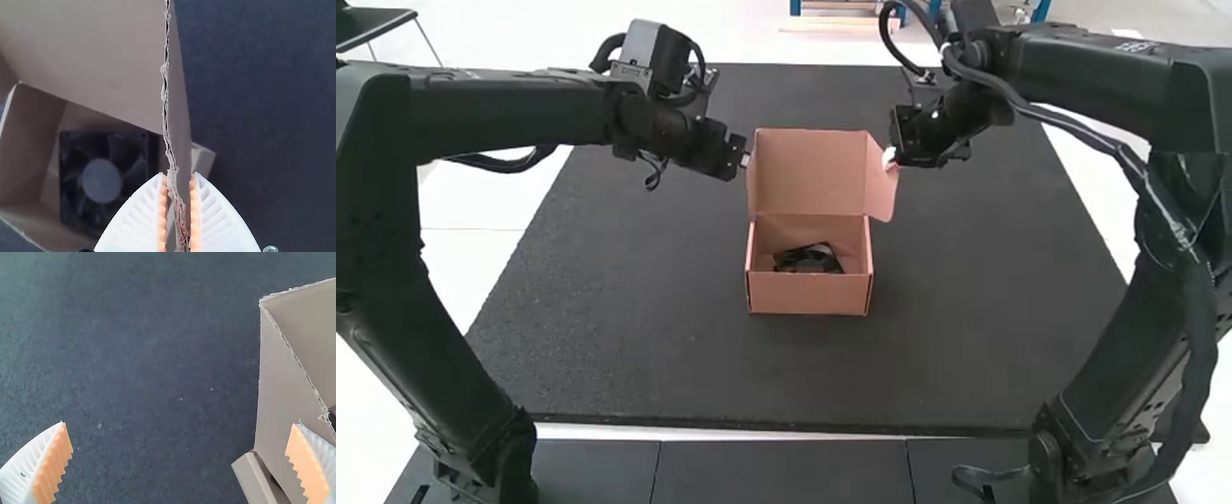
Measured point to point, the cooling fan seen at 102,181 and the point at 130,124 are 0.065 m apart.
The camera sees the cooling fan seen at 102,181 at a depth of 0.285 m.
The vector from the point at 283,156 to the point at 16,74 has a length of 0.246 m.
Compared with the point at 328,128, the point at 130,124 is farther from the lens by 0.049 m.
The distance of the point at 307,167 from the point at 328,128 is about 0.041 m.
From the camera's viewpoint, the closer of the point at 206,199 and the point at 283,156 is the point at 206,199.
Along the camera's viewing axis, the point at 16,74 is 0.246 m out.
